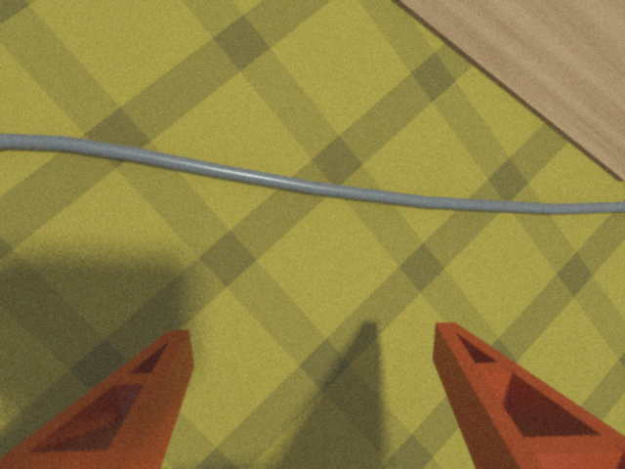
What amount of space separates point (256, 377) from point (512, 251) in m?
0.099

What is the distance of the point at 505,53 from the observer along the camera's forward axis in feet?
0.502

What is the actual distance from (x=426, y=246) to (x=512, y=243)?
0.113ft

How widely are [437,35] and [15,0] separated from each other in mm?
125

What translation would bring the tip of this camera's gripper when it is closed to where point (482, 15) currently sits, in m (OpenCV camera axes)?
(0.058, -0.103, 0.041)

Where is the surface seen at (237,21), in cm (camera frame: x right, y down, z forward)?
(-2.2, -6.4, 13.0)

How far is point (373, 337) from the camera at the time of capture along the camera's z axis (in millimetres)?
143

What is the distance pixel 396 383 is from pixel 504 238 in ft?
0.209

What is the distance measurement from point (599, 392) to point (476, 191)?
3.70 inches

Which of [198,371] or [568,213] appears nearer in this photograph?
[198,371]

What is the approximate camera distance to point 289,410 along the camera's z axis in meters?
0.136

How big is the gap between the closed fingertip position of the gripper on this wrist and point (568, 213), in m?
0.113

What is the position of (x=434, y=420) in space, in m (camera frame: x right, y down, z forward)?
(0.042, 0.064, 0.150)

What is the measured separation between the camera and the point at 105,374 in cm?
12.2

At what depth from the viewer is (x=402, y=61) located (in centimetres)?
14.5

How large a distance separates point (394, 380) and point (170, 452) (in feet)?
0.237

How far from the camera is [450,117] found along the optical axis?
0.492ft

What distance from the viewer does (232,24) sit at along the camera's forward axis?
0.130m

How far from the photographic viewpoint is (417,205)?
0.144 metres

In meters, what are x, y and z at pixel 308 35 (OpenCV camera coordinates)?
(-0.001, -0.062, 0.136)

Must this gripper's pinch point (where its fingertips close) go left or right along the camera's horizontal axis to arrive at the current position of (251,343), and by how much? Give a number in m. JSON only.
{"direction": "left", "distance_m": 0.019}

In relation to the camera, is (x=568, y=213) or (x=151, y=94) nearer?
(x=151, y=94)

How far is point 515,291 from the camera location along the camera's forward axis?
15.8 cm
